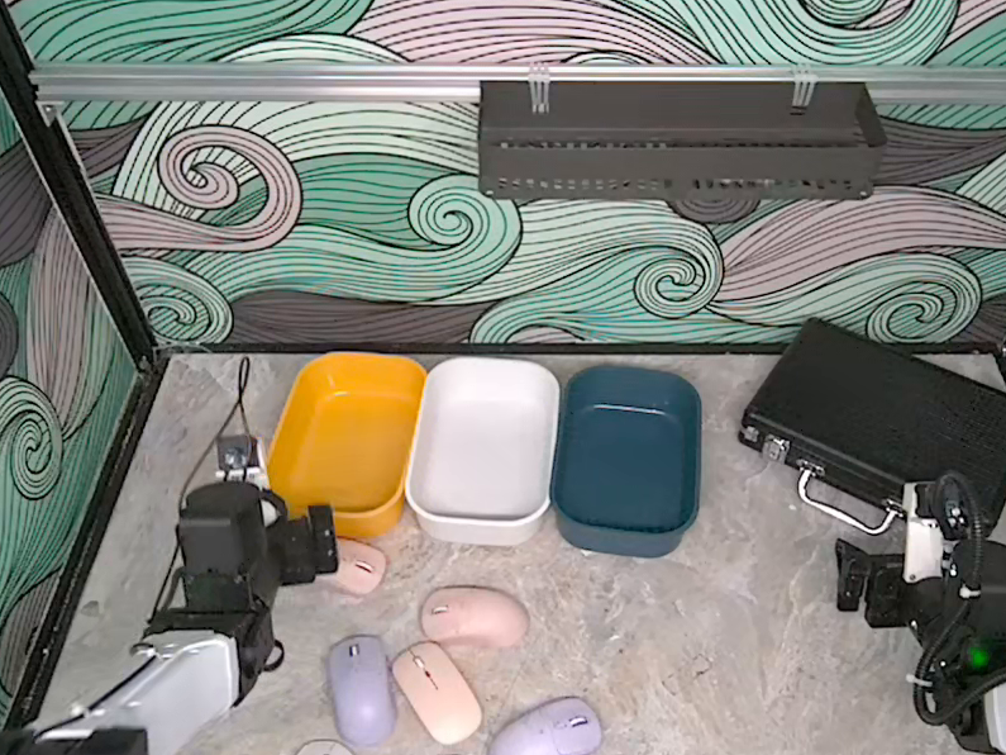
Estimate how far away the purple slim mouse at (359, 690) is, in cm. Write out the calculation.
True size: about 10.5 cm
Endpoints: (359, 636), (359, 745)
Apparent size = 745 - 636 = 109 px
Focal length: about 920 px
Distance = focal length * true size / apparent size = 920 * 10.5 / 109 = 88.6 cm
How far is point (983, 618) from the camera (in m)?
0.72
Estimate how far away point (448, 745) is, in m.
0.89
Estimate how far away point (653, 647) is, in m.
0.96
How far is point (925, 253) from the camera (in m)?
1.18
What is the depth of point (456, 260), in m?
1.18
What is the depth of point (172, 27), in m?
0.95
